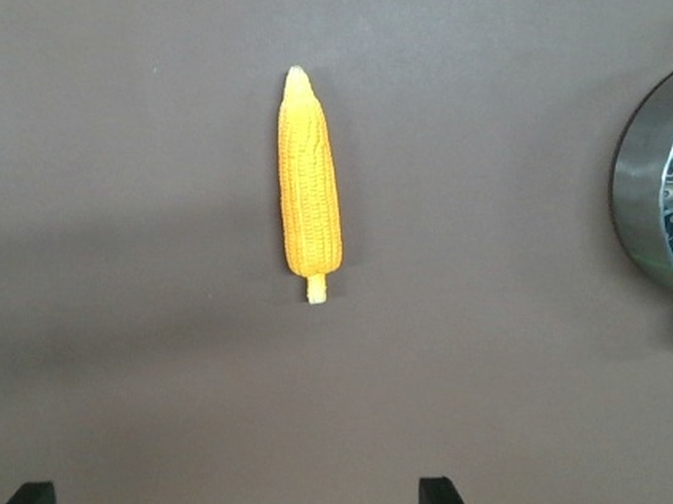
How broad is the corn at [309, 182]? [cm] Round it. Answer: 5cm
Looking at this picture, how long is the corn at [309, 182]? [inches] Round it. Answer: 8in
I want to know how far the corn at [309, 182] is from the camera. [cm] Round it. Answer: 53cm
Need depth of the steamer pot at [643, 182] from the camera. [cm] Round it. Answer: 52cm
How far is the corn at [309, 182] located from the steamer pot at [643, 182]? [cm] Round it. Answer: 28cm
